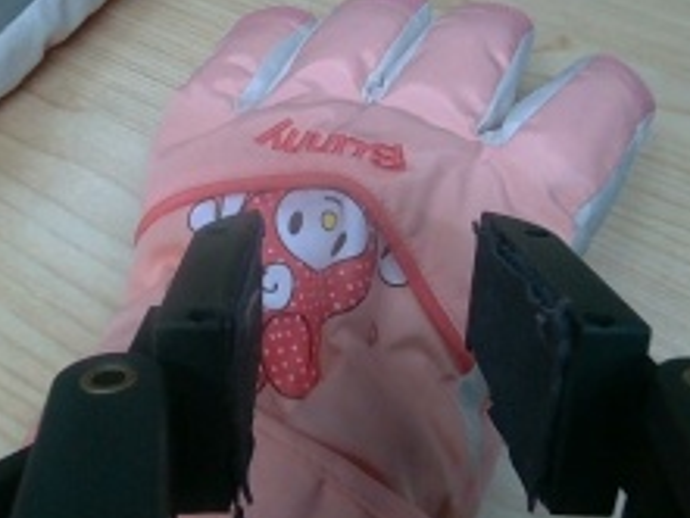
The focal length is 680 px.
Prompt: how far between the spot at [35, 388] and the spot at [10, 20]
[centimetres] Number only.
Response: 9.8

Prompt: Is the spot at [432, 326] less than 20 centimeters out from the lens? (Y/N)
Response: Y

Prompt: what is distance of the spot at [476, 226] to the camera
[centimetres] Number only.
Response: 10.4

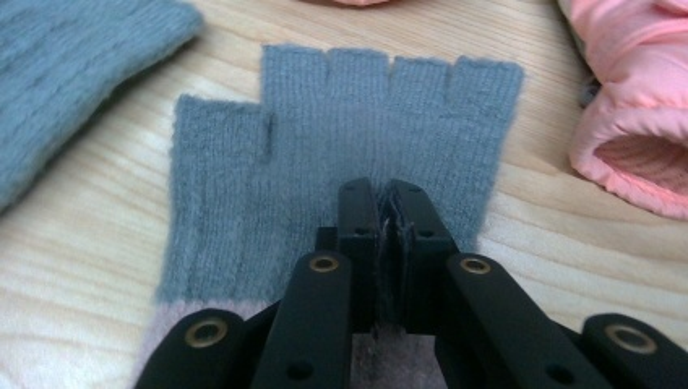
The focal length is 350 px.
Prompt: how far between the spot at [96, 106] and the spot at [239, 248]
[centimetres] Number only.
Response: 7.9

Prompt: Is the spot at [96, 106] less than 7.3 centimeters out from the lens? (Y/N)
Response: N

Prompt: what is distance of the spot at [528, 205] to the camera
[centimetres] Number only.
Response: 12.8

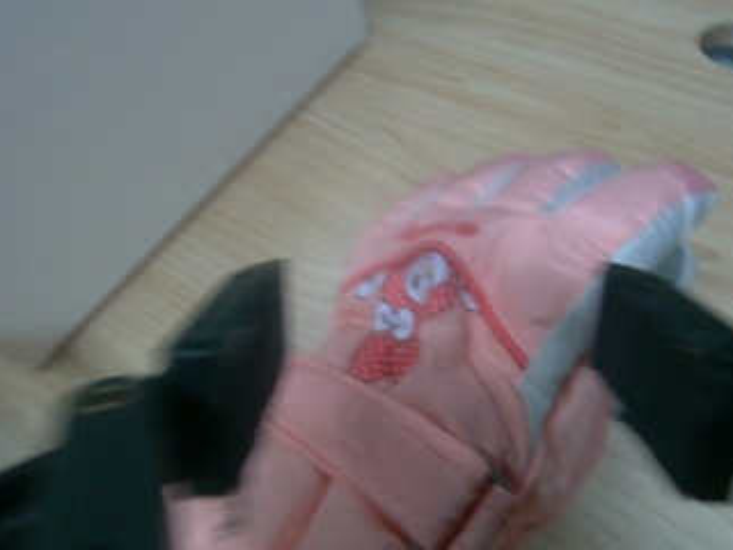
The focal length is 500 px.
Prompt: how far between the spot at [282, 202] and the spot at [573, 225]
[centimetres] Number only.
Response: 17.5

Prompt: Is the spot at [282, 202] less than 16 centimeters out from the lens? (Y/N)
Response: N

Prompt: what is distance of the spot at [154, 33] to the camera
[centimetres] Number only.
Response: 21.3

